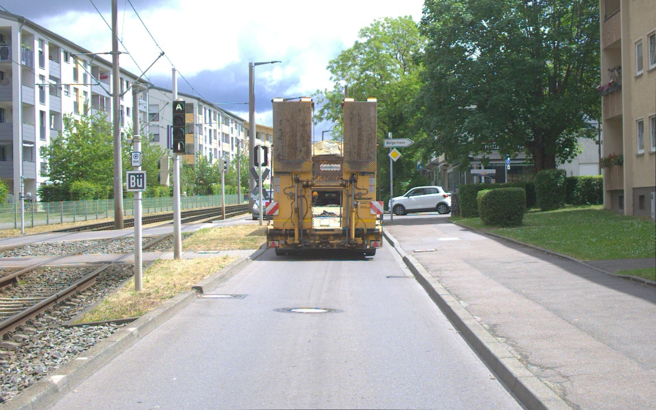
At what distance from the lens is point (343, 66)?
75763mm

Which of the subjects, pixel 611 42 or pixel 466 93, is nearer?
pixel 611 42

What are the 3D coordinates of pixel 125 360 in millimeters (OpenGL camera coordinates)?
(-1789, -1416, -10466)

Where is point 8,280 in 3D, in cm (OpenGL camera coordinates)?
(-580, -145, -2137)

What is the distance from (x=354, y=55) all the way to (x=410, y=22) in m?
4.24

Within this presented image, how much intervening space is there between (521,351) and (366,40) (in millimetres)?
65617

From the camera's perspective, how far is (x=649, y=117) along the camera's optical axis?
41.1 metres

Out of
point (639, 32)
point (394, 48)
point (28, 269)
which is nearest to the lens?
point (28, 269)

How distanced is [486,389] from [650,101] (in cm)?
3379

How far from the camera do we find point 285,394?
884 cm

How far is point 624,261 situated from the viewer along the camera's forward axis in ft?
68.5

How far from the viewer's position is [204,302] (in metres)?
15.7

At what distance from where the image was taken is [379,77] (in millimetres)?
74516

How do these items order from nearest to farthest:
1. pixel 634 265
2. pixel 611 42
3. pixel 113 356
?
pixel 113 356, pixel 634 265, pixel 611 42

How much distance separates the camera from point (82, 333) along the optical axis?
40.6 ft

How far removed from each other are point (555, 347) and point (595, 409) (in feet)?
9.44

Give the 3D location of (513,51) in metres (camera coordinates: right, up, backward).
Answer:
(7.81, 6.15, -48.61)

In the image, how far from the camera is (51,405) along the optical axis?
7.93m

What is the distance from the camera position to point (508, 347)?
10649mm

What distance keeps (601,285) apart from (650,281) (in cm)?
69

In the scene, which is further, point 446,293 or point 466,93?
point 466,93

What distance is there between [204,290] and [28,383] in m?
7.75

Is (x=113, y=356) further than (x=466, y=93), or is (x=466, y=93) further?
(x=466, y=93)
